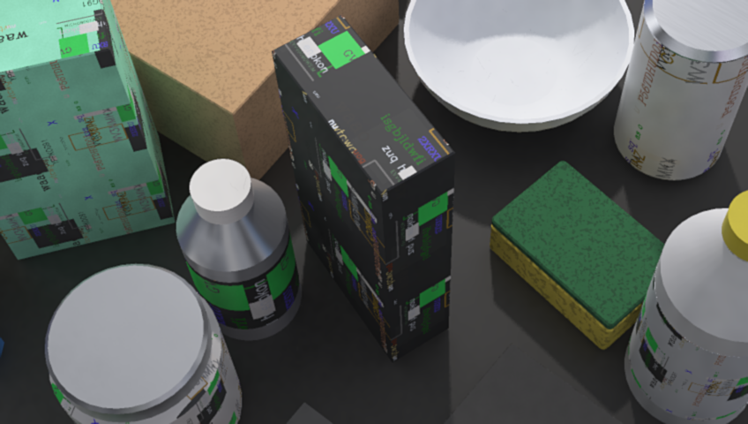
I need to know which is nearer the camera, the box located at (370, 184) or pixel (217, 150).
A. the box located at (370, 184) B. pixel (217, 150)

A. the box located at (370, 184)

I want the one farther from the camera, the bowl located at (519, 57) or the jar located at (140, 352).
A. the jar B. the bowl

B. the bowl

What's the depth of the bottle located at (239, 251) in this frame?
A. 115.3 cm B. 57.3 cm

B. 57.3 cm

